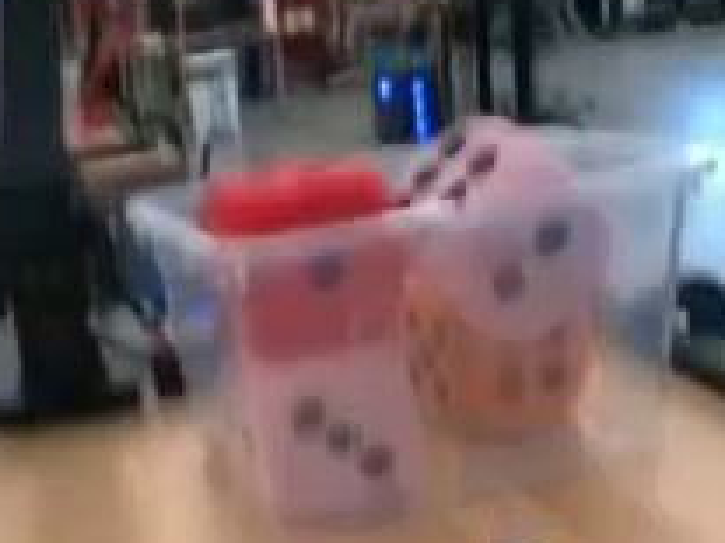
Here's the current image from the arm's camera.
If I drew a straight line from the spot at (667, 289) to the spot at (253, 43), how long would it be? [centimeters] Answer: around 470.0 cm
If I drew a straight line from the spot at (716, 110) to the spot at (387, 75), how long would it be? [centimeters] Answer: around 146.1 cm
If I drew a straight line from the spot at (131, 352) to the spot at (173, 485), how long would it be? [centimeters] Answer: around 16.4 cm
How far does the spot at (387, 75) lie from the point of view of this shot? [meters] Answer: around 5.329 m
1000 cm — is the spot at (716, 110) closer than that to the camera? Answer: yes
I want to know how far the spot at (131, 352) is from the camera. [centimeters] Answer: around 75.4 cm
